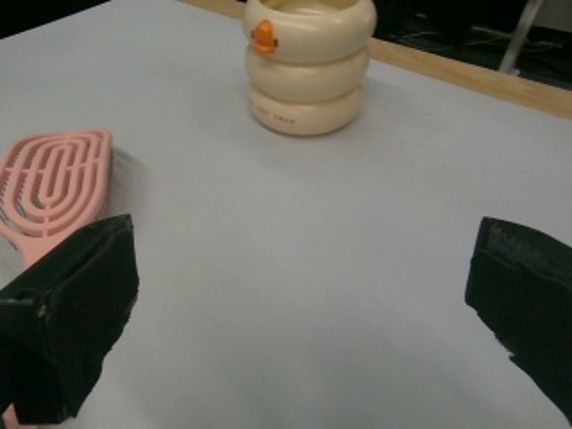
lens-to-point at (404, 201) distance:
28.4 cm
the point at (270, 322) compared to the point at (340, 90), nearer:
the point at (270, 322)
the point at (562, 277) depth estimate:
6.8 cm
